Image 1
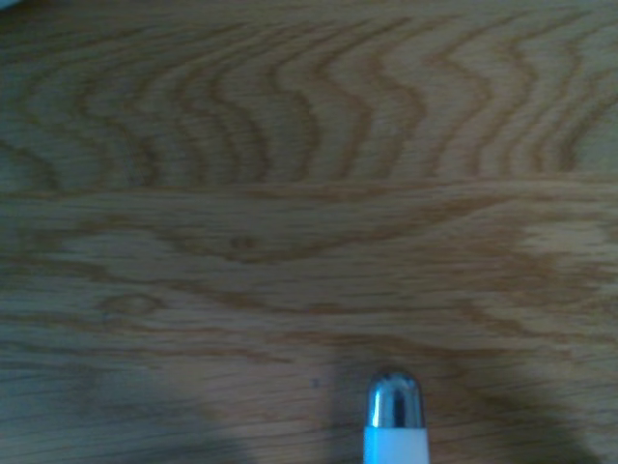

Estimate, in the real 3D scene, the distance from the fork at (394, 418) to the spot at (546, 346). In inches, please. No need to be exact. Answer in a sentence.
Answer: It comes to 2 inches.
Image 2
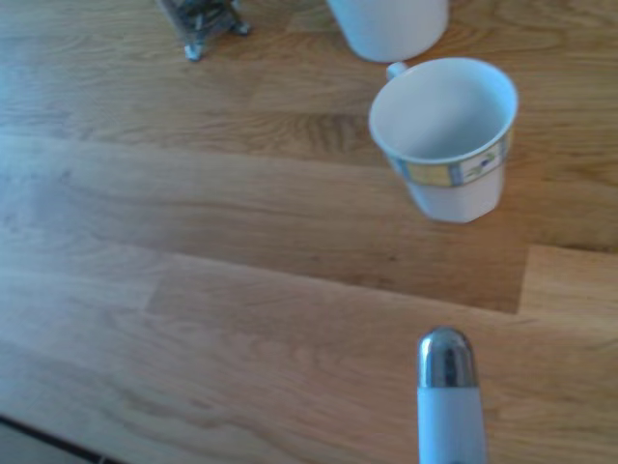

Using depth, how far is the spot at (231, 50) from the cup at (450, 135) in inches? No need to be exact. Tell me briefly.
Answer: approx 10 inches
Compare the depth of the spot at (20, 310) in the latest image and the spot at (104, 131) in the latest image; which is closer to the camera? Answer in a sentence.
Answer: The spot at (20, 310) in the latest image is in front.
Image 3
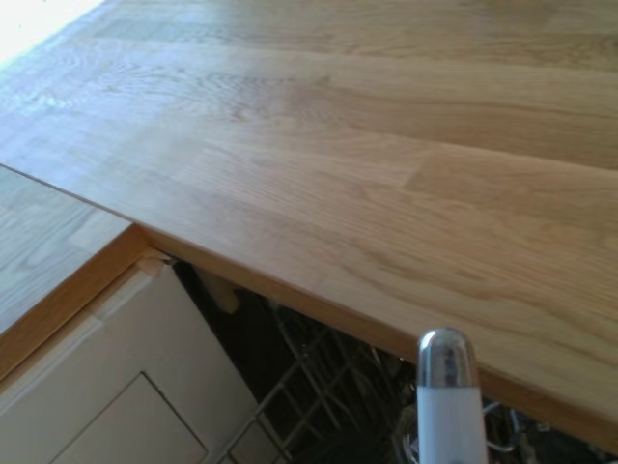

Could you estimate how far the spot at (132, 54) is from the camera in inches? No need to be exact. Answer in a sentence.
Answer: The spot at (132, 54) sits about 29 inches away.
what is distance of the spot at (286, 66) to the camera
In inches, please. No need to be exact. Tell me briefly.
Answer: Somewhere near 23 inches.
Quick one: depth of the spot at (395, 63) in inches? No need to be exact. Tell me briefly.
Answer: 20 inches, roughly.
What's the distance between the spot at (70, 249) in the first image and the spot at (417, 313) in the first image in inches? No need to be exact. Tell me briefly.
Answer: 4 inches or so.
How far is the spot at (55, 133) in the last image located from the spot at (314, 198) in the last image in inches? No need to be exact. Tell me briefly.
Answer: Around 15 inches, point to point.
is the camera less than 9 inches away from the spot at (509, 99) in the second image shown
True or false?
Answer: False.
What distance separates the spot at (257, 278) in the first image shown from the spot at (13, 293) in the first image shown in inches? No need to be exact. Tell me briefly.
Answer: 3 inches
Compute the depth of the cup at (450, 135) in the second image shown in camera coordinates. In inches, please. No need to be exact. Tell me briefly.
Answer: About 16 inches.
